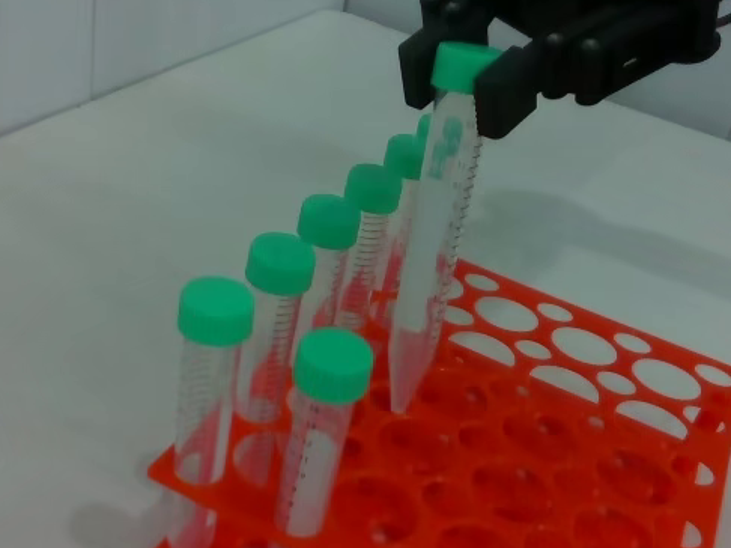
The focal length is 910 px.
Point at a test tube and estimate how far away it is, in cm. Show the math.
Location: (432, 234)
Edges: (411, 223), (460, 233)
Size in pixels = √((460 − 411)² + (233 − 223)²) = 50 px
Physical size ≈ 1.7 cm
Distance from the camera = focal length × physical size ÷ size in pixels = 910 × 1.7 ÷ 50 = 30.9 cm
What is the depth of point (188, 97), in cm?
66.1
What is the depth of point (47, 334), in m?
0.410
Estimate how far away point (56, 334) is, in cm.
41.1
